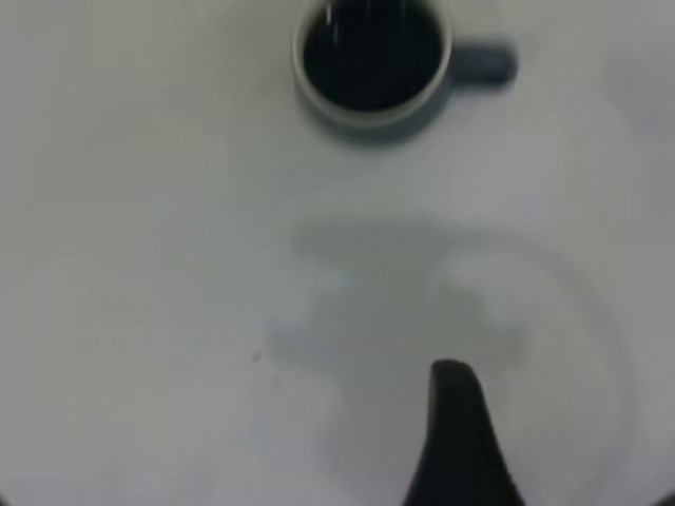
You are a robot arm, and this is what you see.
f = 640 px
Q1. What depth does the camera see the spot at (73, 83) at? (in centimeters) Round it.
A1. 45 cm

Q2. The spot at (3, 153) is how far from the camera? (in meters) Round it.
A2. 0.46 m

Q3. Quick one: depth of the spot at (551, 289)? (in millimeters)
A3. 406 mm

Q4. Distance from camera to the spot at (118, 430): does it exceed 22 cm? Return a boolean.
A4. True

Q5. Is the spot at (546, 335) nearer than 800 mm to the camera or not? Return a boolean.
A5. True

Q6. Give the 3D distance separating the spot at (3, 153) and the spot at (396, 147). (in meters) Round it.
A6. 0.28 m

